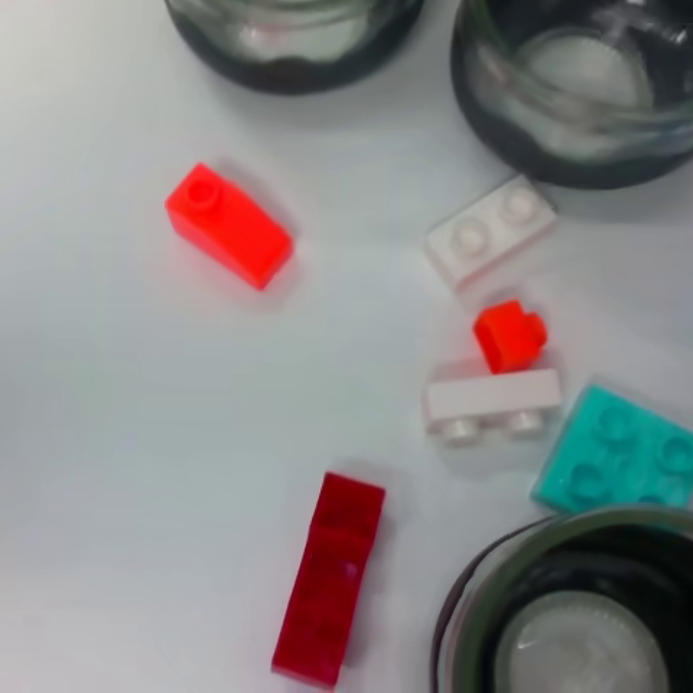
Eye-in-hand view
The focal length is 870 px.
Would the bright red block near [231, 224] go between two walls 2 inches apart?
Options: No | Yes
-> Yes
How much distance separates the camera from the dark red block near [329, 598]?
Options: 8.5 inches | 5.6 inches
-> 8.5 inches
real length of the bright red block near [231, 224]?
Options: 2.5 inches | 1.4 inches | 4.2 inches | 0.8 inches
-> 1.4 inches
